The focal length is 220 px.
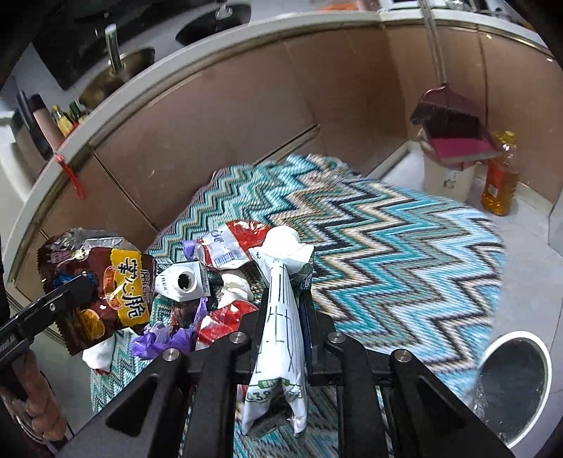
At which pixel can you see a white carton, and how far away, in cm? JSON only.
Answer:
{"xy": [183, 280], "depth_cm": 22.7}

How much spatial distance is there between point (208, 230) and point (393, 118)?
3.181ft

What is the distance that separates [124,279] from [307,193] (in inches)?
9.82

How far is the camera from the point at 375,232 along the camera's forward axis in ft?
0.748

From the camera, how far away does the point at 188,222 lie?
1.395ft

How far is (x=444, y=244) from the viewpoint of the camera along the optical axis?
0.182 meters

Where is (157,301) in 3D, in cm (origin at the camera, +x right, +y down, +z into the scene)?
(-21.6, 10.2, 30.6)

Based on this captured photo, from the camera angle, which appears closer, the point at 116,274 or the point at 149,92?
the point at 116,274

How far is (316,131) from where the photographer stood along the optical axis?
64.0 cm

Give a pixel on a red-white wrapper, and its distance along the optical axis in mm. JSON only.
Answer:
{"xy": [232, 243], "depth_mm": 262}

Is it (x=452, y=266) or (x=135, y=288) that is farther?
(x=452, y=266)

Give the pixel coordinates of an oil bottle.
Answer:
(499,179)

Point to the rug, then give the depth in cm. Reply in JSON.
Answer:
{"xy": [387, 239], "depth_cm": 21.7}

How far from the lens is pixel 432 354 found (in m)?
0.129

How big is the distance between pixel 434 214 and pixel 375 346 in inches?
6.33

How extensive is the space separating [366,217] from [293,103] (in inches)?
19.14

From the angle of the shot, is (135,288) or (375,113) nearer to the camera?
(135,288)

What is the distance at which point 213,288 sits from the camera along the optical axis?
0.274 metres

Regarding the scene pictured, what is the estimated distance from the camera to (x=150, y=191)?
44.7 centimetres

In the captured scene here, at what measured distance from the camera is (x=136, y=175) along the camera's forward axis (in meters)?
0.407

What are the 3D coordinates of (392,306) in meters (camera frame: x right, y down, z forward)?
(0.095, 0.059, 0.172)
